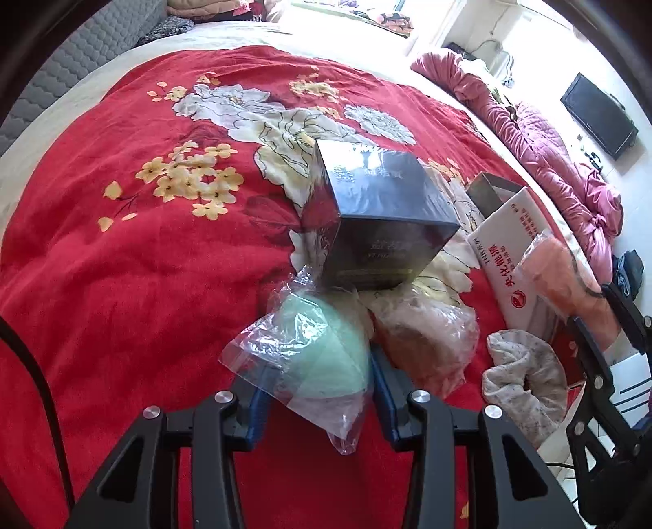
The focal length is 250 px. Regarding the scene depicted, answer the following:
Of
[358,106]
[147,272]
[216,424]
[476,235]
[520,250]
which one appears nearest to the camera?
[216,424]

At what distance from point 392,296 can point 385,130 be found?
0.27 m

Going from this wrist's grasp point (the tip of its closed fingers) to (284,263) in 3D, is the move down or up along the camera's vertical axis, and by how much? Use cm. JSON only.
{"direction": "up", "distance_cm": 4.9}

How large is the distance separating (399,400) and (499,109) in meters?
1.11

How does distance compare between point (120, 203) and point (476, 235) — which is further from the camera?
point (476, 235)

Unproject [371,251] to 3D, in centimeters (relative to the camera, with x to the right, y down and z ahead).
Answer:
(2.6, -1.8, 13.3)

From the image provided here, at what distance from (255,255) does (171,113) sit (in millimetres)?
231

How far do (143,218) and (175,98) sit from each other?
230 millimetres

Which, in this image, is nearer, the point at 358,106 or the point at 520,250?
the point at 520,250

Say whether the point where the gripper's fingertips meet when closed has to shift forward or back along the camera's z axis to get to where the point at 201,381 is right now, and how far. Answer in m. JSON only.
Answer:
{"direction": "back", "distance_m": 0.023}

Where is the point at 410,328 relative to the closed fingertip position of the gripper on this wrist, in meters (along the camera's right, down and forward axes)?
(0.048, -0.010, 0.001)

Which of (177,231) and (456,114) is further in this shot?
(456,114)

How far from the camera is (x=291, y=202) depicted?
188mm

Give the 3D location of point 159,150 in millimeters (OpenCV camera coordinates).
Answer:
(-148, -121, 166)

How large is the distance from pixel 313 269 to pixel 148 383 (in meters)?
0.12

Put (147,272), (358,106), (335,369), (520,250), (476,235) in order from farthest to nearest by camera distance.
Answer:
(358,106)
(476,235)
(520,250)
(147,272)
(335,369)

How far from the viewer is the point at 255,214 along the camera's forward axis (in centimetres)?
16.9

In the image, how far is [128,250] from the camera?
117 mm

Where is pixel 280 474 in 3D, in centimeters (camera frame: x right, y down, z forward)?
(-2.1, 9.3, 9.6)

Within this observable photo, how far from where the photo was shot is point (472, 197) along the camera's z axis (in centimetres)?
27.6

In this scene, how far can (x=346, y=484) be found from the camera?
0.330ft

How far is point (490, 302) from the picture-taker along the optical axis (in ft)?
0.63

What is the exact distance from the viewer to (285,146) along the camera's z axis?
21.1 cm

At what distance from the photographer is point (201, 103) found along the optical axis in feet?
0.73

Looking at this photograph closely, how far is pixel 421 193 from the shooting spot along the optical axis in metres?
0.13

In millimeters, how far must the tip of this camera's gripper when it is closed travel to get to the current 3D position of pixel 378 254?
60

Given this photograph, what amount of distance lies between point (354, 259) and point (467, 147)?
1.443 ft
